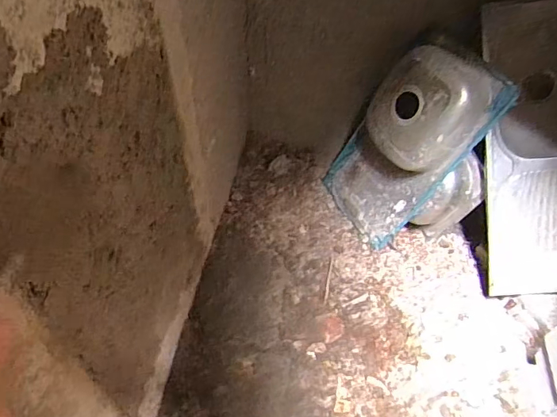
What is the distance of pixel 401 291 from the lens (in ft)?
5.241

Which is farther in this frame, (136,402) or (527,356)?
(527,356)

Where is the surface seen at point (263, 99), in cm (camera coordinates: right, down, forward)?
(-5.8, -43.2, 182.8)

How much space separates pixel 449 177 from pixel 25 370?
135.2cm

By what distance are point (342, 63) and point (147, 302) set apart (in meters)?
1.127

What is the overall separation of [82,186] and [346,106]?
124.6cm

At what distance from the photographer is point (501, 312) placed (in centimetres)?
157.3

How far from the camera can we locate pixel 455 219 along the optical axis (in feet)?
5.486

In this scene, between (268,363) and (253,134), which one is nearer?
(268,363)

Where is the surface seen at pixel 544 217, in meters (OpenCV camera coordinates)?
(0.885, 0.030, 1.534)

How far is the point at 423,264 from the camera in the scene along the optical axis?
66.20 inches

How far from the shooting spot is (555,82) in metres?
1.380

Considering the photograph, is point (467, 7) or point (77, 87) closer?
point (77, 87)

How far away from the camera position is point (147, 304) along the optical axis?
1.044 m

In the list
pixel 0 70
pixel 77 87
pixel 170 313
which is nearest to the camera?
pixel 0 70

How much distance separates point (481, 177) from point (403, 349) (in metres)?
0.623

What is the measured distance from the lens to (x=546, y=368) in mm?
1308

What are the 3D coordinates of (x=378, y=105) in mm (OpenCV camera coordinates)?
(351, -362, 1614)

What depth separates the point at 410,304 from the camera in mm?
1533

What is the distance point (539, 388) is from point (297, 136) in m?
1.183

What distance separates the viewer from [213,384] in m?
1.316

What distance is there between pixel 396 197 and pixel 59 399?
1.264 meters

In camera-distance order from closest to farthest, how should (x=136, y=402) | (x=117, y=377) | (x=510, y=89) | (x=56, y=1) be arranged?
(x=56, y=1) < (x=117, y=377) < (x=136, y=402) < (x=510, y=89)
